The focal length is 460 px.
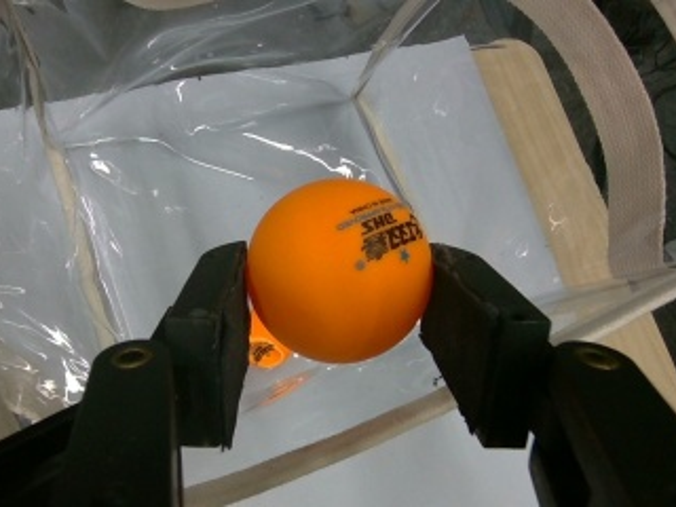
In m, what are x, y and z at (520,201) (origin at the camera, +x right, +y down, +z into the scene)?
(0.155, -0.044, 0.405)

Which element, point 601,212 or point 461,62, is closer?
point 461,62

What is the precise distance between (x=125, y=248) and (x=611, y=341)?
0.410 m

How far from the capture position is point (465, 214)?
38.5 cm

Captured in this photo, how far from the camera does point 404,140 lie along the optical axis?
15.08 inches

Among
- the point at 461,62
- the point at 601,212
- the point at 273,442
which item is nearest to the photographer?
the point at 273,442

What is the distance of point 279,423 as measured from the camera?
1.005ft

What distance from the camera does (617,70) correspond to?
22.8 centimetres

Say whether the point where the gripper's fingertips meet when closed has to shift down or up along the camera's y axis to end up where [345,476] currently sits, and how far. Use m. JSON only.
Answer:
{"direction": "down", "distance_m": 0.144}

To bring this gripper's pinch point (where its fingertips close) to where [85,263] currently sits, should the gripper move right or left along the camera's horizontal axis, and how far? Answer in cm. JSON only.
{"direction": "left", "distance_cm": 16.7}

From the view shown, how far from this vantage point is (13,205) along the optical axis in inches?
11.22

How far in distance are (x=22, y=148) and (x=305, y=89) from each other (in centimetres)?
20.9

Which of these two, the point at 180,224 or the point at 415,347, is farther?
the point at 415,347

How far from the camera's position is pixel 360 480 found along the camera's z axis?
12.34 inches

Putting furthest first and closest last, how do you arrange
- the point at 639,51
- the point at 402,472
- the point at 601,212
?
1. the point at 639,51
2. the point at 601,212
3. the point at 402,472

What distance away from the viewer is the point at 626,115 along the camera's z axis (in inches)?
9.10

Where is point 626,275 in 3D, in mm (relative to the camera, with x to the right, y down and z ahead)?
(127, 10, 214)

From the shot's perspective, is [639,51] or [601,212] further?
[639,51]

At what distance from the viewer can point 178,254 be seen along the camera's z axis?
311 millimetres

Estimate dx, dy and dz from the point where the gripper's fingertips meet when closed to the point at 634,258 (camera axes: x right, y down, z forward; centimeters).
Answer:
(13.1, -0.4, 10.0)

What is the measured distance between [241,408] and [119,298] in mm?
110

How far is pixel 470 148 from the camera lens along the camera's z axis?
0.401 meters

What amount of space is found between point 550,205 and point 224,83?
304mm

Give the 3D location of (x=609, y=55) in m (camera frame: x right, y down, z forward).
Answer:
(0.128, -0.094, 0.228)

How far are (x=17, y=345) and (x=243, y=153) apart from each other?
0.651ft

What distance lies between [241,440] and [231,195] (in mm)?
169

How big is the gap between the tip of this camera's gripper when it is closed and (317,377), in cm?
22.3
